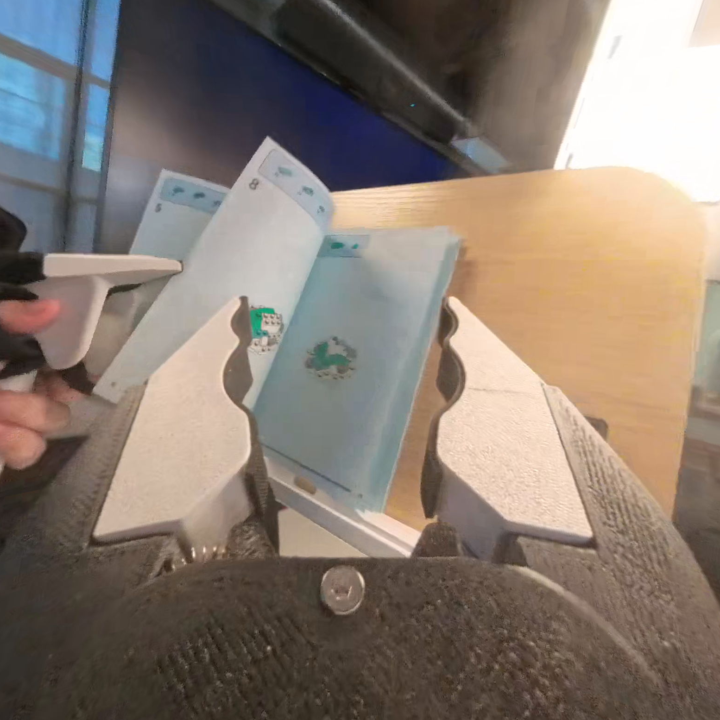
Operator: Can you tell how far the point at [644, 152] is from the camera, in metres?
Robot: 0.262 metres
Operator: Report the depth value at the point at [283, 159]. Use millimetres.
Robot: 227 millimetres
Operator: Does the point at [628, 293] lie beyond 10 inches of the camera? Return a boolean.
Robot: false
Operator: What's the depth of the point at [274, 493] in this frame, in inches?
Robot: 9.6 inches
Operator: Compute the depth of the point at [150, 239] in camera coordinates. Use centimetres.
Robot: 23.3 centimetres
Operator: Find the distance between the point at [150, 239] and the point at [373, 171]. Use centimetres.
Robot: 147.4 centimetres
